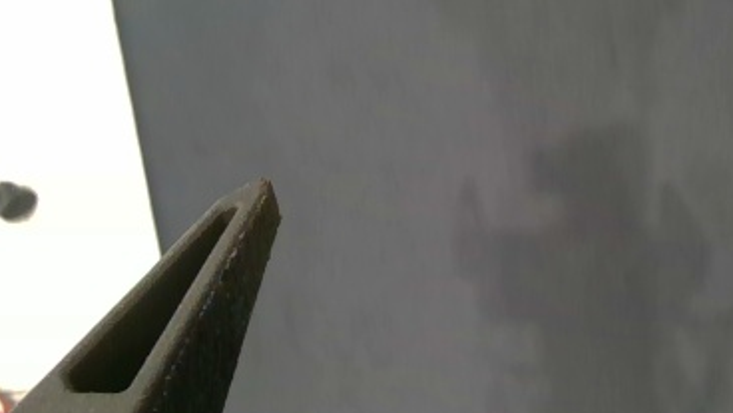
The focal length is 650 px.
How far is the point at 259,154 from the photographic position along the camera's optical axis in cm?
39.0

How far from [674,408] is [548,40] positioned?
8.33 inches

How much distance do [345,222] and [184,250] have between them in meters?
0.28

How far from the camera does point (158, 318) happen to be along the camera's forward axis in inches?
3.76

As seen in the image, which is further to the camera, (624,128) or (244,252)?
(624,128)

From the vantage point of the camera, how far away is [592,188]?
0.33 metres

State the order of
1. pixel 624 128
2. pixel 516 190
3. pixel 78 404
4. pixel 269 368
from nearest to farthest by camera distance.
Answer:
pixel 78 404
pixel 624 128
pixel 516 190
pixel 269 368

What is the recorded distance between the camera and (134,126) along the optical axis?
41.5 centimetres

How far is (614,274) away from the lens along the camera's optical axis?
0.33 meters

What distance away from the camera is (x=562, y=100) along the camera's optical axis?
1.085ft

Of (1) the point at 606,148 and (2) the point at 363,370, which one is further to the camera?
(2) the point at 363,370

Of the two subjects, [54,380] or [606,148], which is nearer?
[54,380]

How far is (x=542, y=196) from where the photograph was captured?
0.34m

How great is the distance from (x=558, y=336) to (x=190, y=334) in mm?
296

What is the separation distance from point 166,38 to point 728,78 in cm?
31.1

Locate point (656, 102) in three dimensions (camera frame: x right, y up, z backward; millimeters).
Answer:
(149, 54, -315)

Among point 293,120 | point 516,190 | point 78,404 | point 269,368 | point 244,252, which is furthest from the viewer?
point 269,368

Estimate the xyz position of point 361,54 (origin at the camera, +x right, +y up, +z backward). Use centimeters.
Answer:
(-0.1, 8.3, -36.3)

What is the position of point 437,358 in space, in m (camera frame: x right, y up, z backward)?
(0.042, -0.088, -0.374)

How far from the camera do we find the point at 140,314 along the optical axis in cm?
9.4

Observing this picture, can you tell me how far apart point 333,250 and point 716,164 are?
0.22 meters

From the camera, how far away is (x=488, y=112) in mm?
344

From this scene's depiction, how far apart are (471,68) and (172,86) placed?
0.18 metres
